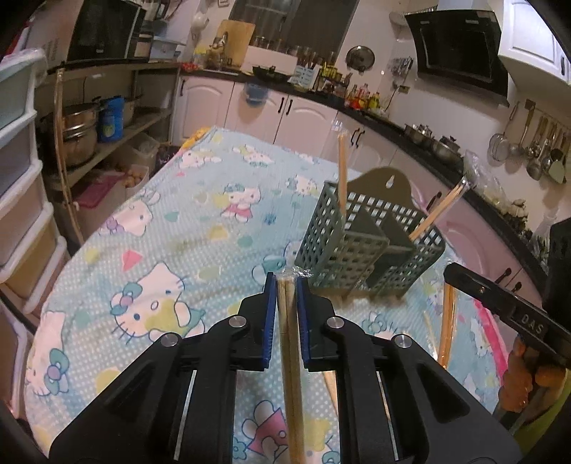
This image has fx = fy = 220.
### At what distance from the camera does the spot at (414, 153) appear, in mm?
803 mm

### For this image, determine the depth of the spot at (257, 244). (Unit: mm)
306 mm

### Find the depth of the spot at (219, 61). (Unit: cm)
144.0 cm

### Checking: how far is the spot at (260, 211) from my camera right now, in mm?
372 mm

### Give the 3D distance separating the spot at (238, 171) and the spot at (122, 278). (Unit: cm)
33.6 cm

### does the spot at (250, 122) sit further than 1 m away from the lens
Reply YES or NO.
YES

